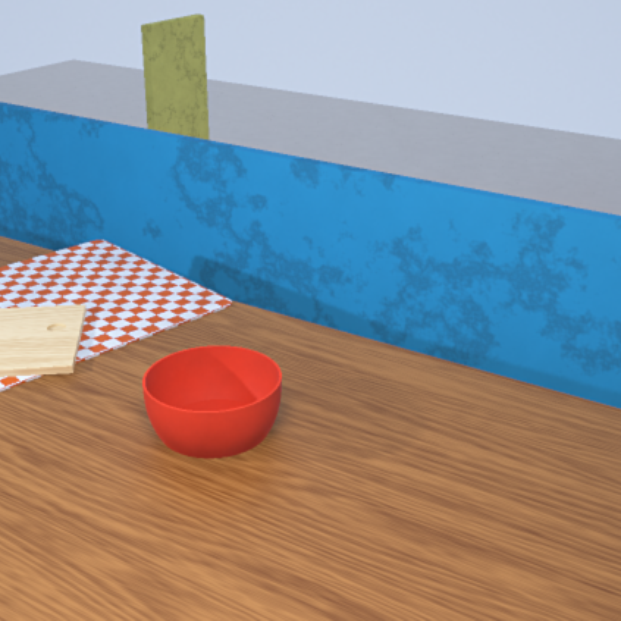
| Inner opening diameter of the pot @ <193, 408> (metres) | 0.127 |
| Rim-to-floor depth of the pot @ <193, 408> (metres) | 0.054 |
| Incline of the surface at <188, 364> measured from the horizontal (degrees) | 86 |
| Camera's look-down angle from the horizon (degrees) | 25 |
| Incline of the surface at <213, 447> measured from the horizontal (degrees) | 71 |
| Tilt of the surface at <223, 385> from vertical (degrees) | 20 |
